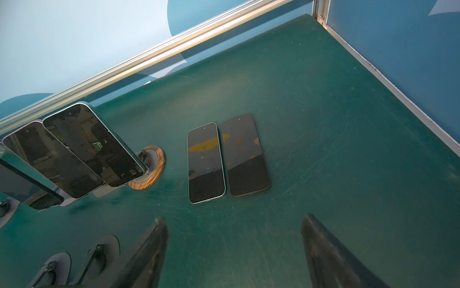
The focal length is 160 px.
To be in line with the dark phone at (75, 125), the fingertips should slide 22.9 cm left.
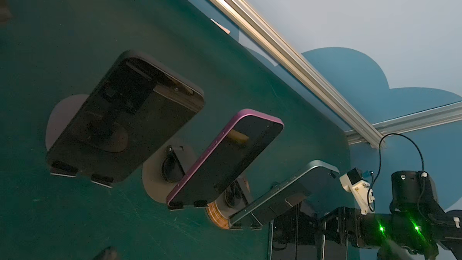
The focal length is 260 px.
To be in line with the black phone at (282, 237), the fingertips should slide 6.8 cm right.
